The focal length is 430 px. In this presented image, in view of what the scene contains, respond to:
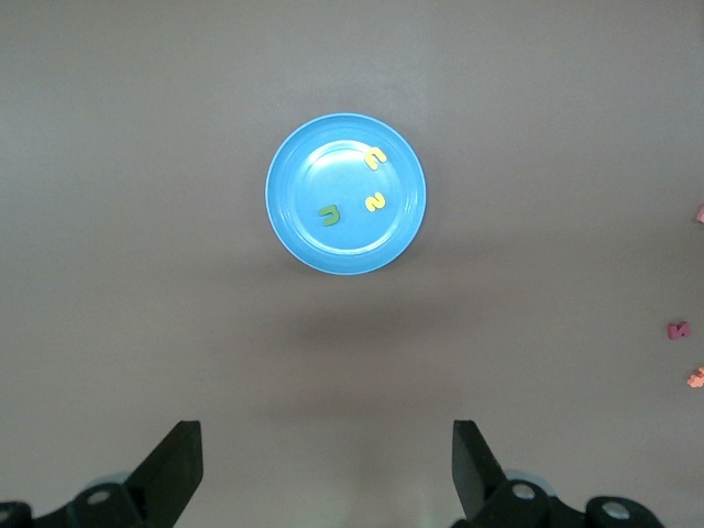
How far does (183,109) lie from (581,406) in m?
0.67

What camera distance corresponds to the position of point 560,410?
60.7 centimetres

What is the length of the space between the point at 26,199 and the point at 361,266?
445 mm

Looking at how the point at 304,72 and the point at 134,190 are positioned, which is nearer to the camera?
the point at 304,72

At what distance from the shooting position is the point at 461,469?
139 mm

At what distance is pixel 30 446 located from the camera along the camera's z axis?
63.0 cm

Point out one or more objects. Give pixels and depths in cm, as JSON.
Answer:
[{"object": "blue plate", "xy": [331, 242], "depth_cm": 55.2}]

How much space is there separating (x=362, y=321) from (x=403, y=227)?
14.1 centimetres

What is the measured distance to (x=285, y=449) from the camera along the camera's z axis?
24.58 inches

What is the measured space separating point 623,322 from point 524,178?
24.5 centimetres

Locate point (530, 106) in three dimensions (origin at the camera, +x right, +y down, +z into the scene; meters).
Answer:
(0.215, -0.199, 0.519)

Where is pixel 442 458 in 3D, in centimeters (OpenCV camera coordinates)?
(12.8, 27.8, 62.3)

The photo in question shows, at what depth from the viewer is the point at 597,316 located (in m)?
0.58

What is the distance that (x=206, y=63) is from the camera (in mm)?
513

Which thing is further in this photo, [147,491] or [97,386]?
[97,386]

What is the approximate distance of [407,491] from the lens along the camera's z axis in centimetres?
63.6

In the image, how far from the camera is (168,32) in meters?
0.51

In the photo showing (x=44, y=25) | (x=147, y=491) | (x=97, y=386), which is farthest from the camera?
(x=97, y=386)
